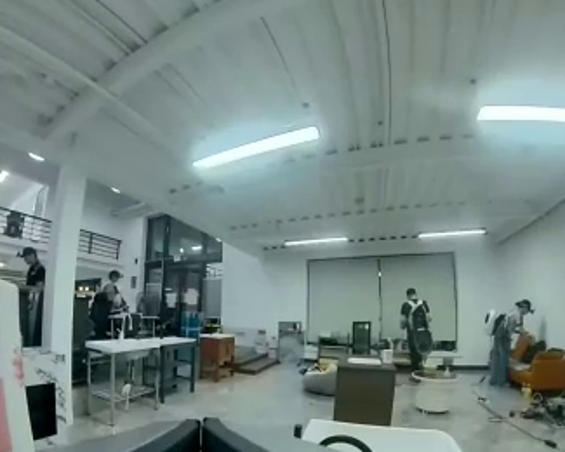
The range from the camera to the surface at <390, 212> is 4.49 meters.
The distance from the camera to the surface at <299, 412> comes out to 2.59 meters.
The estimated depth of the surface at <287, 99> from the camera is 2.26 meters.
